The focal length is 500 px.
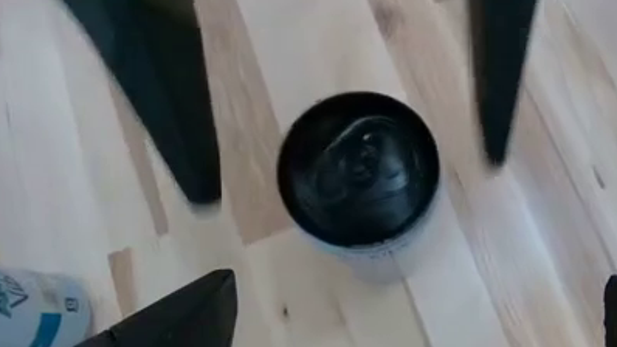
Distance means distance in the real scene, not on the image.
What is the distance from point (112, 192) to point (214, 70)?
11.0 centimetres

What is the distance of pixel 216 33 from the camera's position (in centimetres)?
38.1

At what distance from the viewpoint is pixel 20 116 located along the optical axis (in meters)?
0.39

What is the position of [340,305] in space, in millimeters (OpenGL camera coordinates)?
(21, -83, -308)

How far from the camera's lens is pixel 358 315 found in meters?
0.30

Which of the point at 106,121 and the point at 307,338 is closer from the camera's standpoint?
the point at 307,338

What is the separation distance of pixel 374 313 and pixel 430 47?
18.5cm

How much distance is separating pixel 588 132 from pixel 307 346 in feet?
0.74

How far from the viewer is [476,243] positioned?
30.0 cm

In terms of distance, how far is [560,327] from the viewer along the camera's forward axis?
0.904 feet

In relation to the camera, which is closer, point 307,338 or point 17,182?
point 307,338

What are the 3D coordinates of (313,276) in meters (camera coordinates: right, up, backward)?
(0.004, -0.066, -0.316)

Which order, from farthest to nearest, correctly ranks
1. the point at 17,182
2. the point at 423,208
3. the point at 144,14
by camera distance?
the point at 17,182 > the point at 423,208 > the point at 144,14

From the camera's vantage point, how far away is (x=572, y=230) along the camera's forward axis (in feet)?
0.95

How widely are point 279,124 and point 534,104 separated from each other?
0.563ft

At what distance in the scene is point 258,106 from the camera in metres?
0.36

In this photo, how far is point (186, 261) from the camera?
336 mm

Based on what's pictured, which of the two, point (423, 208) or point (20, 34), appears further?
point (20, 34)

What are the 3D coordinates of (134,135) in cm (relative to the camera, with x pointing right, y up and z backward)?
(-12.0, 2.6, -37.1)

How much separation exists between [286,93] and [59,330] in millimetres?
203

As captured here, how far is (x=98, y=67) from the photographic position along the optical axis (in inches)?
15.44

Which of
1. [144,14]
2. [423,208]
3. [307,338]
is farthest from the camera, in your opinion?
[307,338]

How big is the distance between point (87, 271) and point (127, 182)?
0.07 meters
